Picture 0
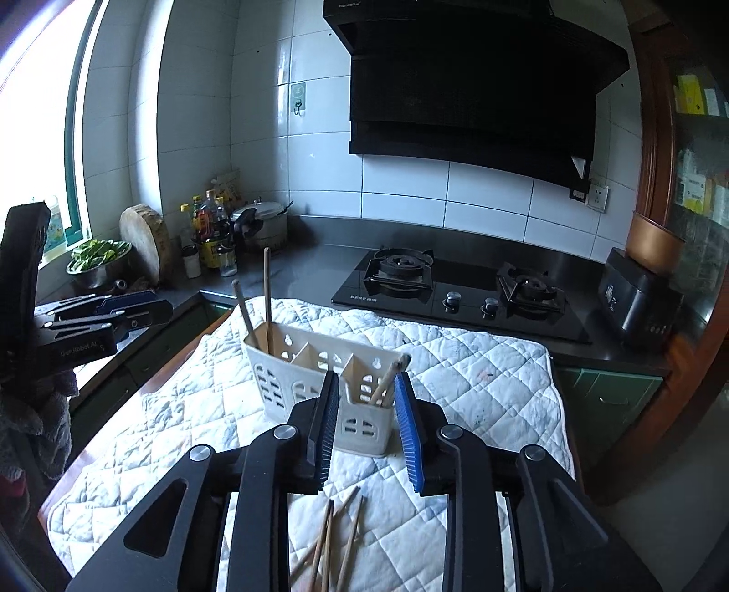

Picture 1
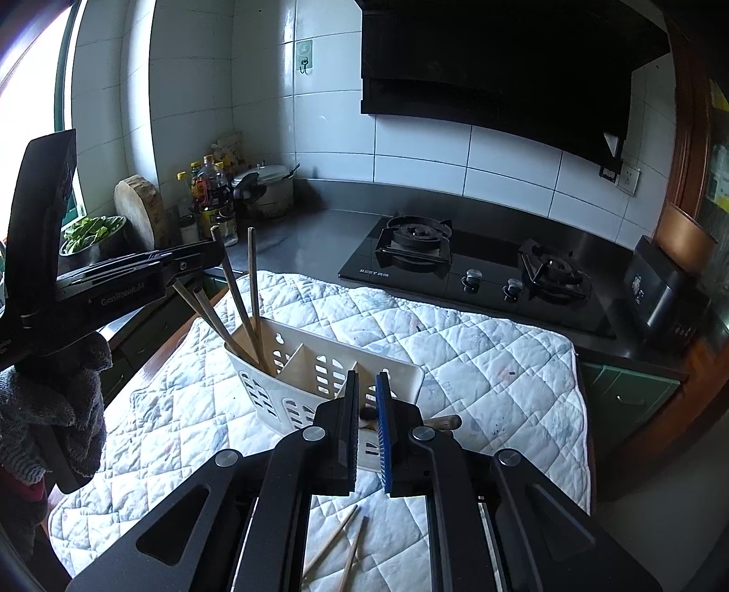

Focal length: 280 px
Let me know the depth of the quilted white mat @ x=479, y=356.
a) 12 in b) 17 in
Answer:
b) 17 in
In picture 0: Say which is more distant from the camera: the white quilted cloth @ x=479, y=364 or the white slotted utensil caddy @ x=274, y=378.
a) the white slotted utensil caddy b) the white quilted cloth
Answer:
b) the white quilted cloth
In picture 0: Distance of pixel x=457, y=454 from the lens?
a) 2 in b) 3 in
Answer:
b) 3 in
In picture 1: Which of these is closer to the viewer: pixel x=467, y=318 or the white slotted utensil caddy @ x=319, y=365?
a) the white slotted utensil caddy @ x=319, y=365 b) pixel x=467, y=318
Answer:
a) the white slotted utensil caddy @ x=319, y=365
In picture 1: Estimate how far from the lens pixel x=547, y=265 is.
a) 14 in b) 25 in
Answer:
b) 25 in
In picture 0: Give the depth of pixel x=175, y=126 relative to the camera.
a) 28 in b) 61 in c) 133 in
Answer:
a) 28 in
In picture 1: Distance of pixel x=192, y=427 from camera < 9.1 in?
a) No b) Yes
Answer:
a) No
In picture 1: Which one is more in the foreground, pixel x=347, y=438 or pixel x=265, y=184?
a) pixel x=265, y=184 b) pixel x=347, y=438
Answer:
b) pixel x=347, y=438
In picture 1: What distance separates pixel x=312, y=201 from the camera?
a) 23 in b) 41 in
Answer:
b) 41 in
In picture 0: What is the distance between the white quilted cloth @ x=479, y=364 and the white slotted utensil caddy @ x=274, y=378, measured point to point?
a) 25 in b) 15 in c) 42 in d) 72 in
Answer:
b) 15 in
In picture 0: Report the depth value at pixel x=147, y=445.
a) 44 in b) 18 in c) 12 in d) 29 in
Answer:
c) 12 in
